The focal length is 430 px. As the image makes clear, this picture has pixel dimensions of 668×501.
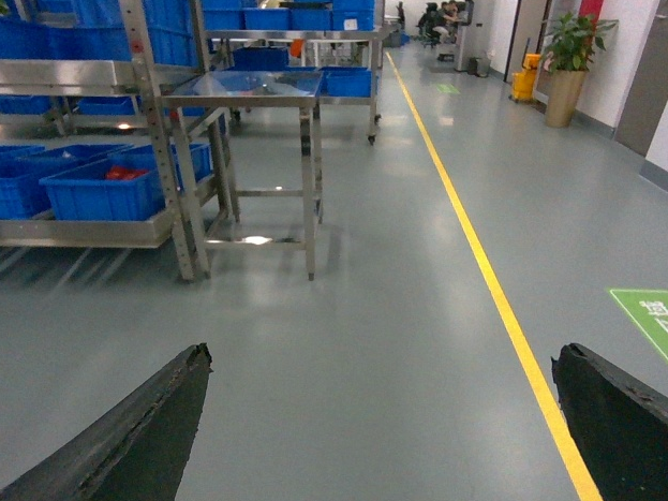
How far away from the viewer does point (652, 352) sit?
1511 mm

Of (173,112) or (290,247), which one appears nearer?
(173,112)

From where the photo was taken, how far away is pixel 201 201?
216.2 centimetres

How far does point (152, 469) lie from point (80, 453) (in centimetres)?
1.3

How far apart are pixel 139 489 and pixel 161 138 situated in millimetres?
1679

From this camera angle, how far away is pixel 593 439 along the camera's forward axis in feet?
0.282

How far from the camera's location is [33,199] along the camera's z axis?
171.2 cm

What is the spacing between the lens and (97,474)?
0.202 ft

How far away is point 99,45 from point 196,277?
1.029 meters

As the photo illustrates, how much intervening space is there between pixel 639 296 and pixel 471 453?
1174 millimetres

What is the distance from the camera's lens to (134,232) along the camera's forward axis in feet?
5.355

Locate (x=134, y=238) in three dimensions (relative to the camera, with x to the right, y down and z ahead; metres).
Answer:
(-0.754, -0.044, 1.644)

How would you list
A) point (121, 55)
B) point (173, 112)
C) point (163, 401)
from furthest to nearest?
point (121, 55), point (173, 112), point (163, 401)

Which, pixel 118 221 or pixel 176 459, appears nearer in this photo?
pixel 176 459

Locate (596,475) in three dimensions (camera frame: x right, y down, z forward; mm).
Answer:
(53, 46, 85)

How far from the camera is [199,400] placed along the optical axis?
3.70 inches

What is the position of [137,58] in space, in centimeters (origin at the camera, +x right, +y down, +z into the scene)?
(-64.4, -63.1, 143.6)

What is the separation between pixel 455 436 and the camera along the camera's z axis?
3.998 feet

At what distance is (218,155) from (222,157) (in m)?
0.023

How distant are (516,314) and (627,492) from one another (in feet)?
5.788

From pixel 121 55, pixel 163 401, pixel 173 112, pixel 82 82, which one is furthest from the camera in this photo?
pixel 121 55

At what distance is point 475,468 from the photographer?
113.4 centimetres

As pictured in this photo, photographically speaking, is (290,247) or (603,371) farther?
(290,247)
